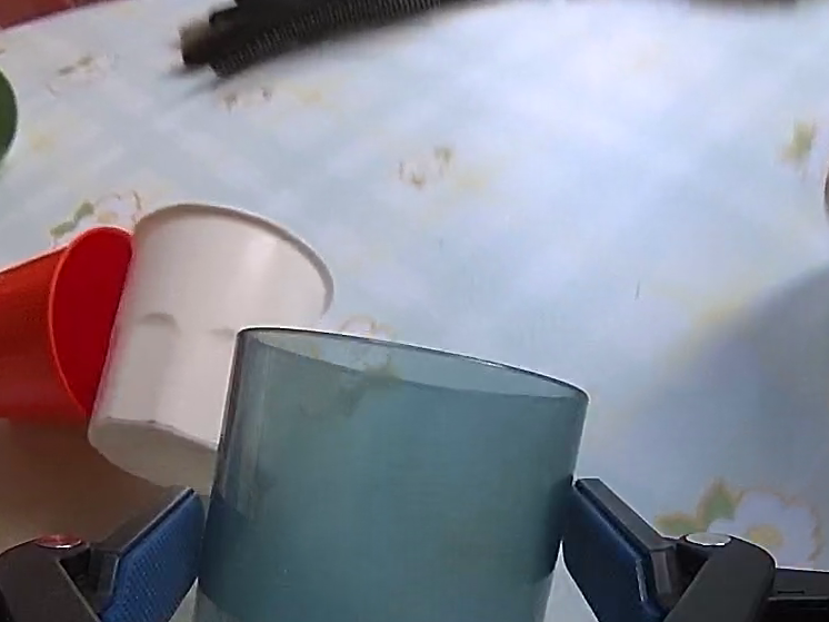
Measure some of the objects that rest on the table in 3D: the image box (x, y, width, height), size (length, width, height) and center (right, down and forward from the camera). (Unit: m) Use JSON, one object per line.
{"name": "white cup", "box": [89, 204, 244, 288], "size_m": [0.068, 0.049, 0.061], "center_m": [-0.055, 0.017, 0.232]}

